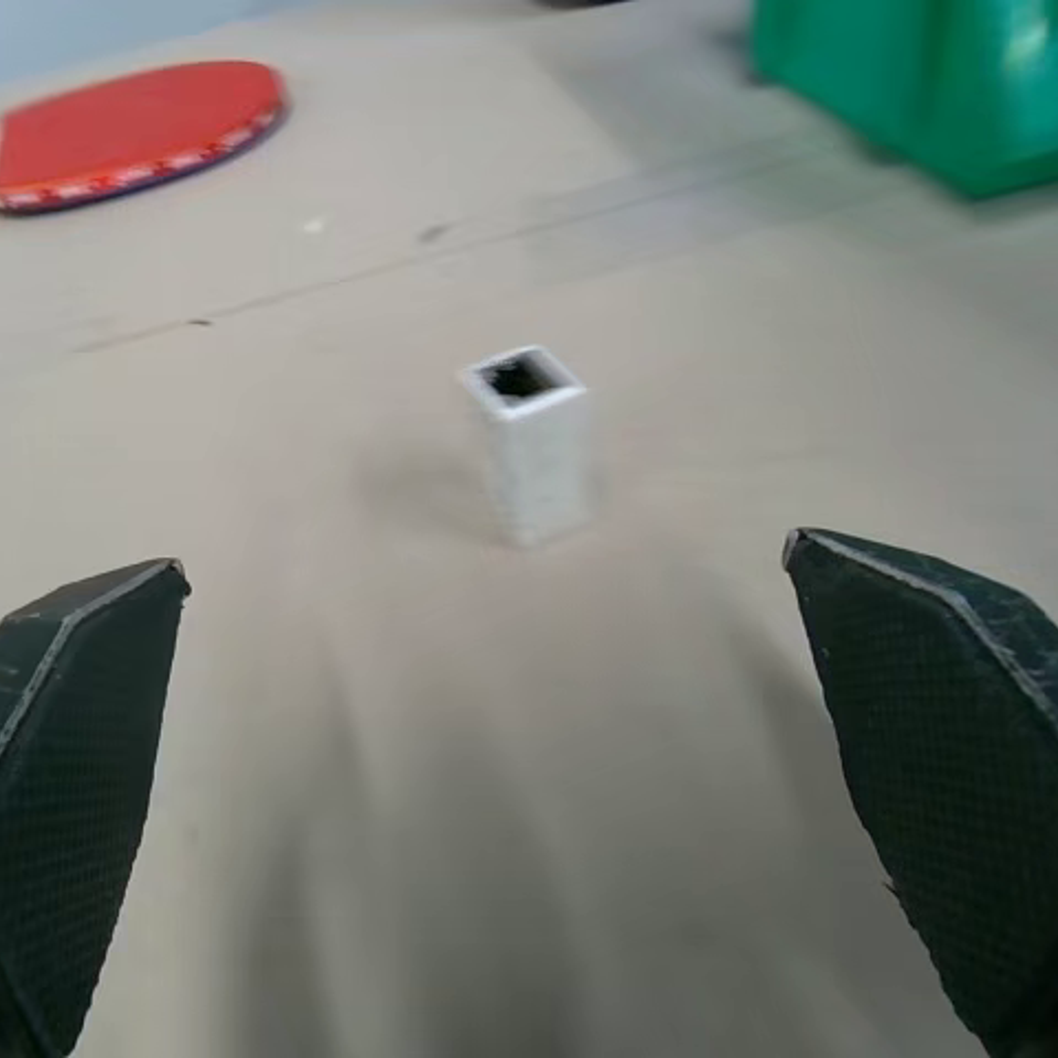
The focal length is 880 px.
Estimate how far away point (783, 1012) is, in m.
0.09
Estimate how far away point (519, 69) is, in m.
0.40
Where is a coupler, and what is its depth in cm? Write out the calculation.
Location: (532, 441)
Opposite edges: (516, 351), (562, 535)
Span in the image = √((562 − 516)² + (535 − 351)²) = 190 px
Actual span ≈ 3.7 cm
Distance = focal length × actual span / span in the image = 880 × 3.7 / 190 = 17.1 cm
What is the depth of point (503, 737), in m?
0.14
